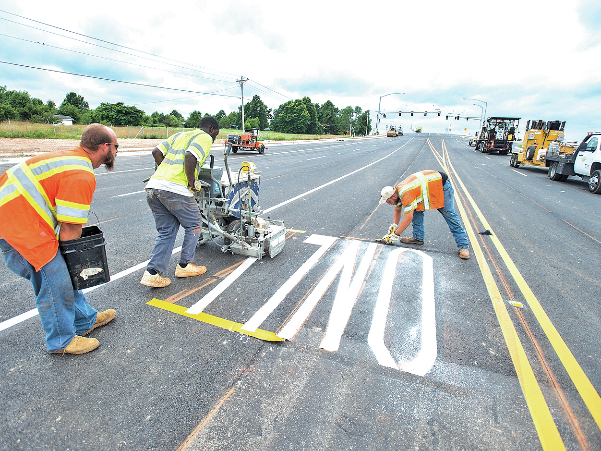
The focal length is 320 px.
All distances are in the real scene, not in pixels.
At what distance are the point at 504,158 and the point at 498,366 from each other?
30167 mm

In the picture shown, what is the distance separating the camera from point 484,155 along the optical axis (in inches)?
1183

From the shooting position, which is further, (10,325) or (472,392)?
(10,325)

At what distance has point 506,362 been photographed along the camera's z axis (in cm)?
274

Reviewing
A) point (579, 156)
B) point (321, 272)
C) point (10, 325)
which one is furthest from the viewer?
point (579, 156)

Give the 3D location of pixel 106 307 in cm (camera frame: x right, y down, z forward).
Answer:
(-205, 86, 333)

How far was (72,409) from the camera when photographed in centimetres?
213

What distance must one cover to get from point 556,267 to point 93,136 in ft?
20.0

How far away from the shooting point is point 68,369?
249 cm

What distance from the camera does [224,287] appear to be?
379 centimetres

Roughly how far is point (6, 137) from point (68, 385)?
31.3 metres

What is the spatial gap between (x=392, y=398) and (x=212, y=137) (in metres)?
3.31

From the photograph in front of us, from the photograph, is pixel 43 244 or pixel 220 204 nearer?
pixel 43 244

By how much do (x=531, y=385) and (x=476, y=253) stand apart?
9.85 feet

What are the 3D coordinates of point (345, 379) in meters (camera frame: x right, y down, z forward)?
(0.35, 1.19, 2.46)

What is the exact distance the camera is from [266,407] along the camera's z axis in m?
2.20

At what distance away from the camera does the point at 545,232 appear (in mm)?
6596

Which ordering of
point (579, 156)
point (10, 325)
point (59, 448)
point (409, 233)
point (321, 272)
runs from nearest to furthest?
point (59, 448), point (10, 325), point (321, 272), point (409, 233), point (579, 156)

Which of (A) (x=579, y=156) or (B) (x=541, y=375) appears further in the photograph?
(A) (x=579, y=156)

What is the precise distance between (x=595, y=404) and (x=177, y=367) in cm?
314

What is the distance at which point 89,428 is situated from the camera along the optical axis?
201 centimetres

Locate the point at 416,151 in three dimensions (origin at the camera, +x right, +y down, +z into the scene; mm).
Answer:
(10909, -6972, 30219)

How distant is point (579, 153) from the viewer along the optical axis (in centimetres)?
1303
